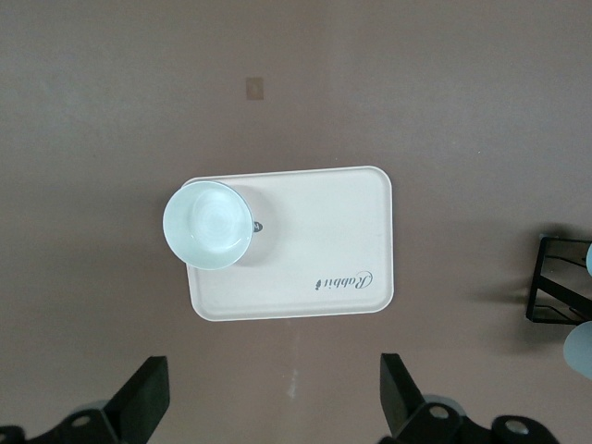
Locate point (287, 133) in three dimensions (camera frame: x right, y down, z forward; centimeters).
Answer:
(-1.7, -13.1, 50.7)

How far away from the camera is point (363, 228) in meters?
0.529

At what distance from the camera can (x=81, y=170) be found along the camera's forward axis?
0.524 meters

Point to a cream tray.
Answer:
[314,269]

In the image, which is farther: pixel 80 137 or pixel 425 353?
pixel 425 353

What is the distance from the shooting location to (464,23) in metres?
0.475

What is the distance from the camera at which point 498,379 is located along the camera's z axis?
0.571 m

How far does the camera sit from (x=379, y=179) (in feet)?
1.690

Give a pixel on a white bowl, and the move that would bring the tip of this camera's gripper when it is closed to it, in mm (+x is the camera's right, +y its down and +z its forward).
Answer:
[208, 226], offset (-121, -62, 356)

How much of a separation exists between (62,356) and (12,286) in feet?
0.448

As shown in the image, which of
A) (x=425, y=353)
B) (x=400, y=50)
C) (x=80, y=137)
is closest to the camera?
(x=400, y=50)

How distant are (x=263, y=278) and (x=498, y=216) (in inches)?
14.19

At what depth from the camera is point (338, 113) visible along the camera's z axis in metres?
0.501

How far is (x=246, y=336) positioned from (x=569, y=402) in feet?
1.744

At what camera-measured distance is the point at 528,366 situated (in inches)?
22.30

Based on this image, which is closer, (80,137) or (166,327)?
(80,137)

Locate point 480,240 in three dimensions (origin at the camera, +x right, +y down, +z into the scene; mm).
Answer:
(270, 21, 531)

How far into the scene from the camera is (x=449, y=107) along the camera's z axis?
0.496m

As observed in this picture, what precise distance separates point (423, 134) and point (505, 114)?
11.6 cm
